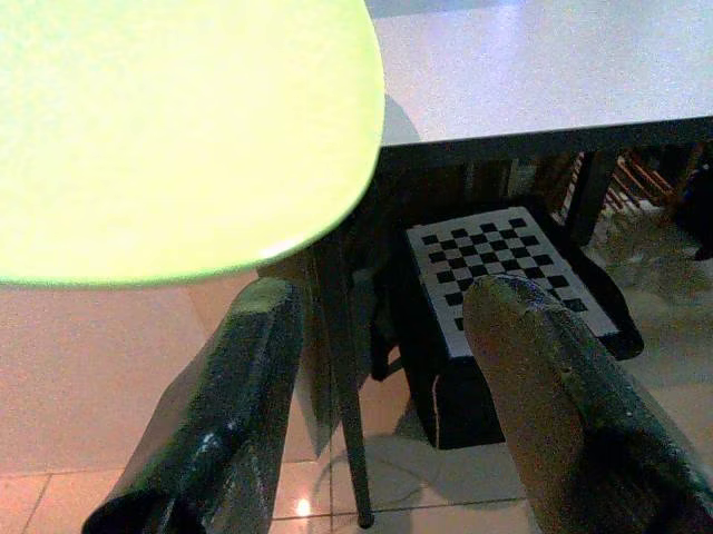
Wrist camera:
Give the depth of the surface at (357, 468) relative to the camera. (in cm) Around 63.3 cm.
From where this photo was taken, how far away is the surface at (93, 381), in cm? The camera is 67.2 cm from the surface at (93, 381).
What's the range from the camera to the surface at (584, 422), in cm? Somewhere near 6.1 cm.
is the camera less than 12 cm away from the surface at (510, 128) nope
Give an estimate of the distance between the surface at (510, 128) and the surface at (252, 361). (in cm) Best guess: 24.5 cm.
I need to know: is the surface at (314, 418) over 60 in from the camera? nope
